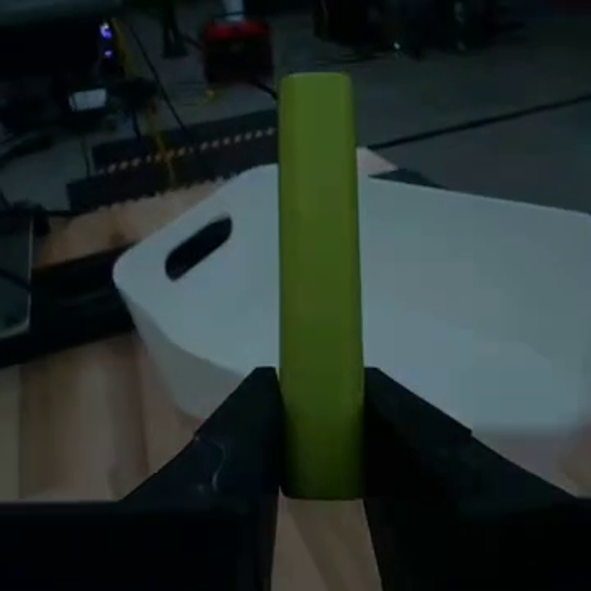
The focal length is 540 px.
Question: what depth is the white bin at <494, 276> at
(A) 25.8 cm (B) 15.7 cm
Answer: A

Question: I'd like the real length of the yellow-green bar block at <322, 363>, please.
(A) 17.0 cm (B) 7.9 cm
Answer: B

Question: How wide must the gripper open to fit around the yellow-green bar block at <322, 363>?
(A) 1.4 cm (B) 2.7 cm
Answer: A

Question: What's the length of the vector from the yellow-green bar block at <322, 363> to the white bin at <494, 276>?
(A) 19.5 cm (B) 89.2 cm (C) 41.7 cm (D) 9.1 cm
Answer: A

